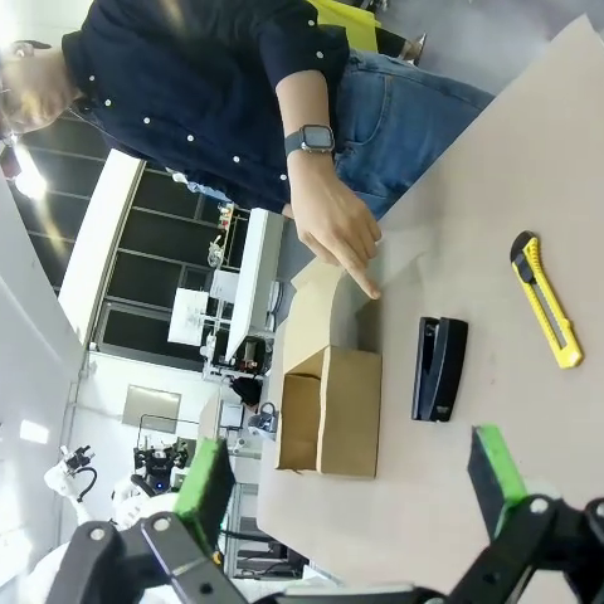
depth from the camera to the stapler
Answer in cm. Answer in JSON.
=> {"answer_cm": 46.9}
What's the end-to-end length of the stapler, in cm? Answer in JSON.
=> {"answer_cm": 11.2}
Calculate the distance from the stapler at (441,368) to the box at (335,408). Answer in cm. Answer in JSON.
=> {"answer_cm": 19.5}
